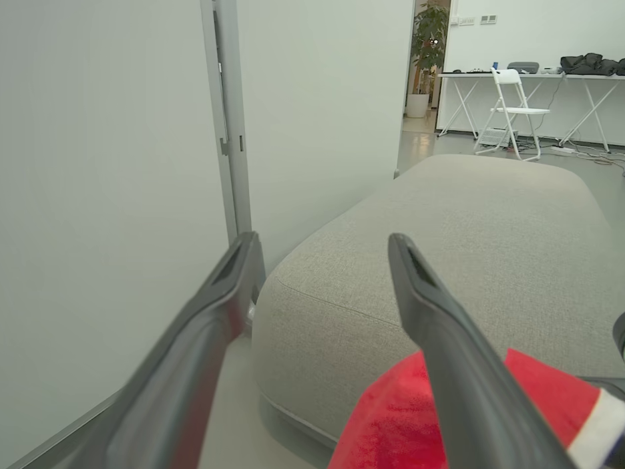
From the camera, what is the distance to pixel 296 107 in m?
0.835

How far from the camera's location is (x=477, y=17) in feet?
10.925

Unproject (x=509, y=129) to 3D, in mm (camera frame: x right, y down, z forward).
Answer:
(1842, -979, 2983)

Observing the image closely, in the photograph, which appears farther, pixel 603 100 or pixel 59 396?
pixel 603 100

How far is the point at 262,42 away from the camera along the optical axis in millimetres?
689

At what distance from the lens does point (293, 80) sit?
0.802 m

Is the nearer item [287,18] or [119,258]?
[119,258]

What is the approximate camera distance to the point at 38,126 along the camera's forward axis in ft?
1.352

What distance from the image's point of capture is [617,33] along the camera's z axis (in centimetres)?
270.0

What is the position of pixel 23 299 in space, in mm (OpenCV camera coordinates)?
(-407, 92, 448)

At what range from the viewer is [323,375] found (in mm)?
453

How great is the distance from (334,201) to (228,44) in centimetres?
60.2

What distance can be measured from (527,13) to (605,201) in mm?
2268

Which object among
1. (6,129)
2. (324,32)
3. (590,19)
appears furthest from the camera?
(590,19)

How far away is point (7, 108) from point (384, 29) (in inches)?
43.62

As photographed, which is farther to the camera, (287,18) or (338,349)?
(287,18)

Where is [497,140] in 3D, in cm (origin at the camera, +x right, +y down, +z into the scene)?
(193.4, -98.3, 334.5)

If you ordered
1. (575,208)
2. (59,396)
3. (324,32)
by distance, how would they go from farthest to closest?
(324,32) > (575,208) > (59,396)

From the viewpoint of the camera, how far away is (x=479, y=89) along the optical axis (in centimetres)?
357.7

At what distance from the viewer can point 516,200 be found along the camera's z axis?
0.709 m

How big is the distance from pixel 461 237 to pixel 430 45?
4313 mm

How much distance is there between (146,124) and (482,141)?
11.874 ft

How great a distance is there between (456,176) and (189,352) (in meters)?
0.945
